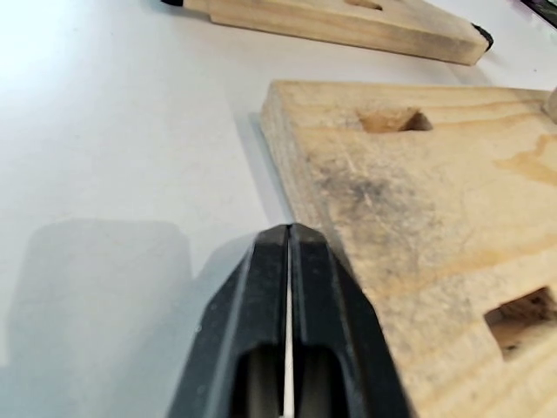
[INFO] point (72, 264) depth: 0.085 m
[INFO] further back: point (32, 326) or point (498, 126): point (498, 126)
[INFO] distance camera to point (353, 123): 0.113 m
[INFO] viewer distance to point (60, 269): 0.083 m
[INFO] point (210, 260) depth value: 0.095 m
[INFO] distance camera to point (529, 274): 0.094 m
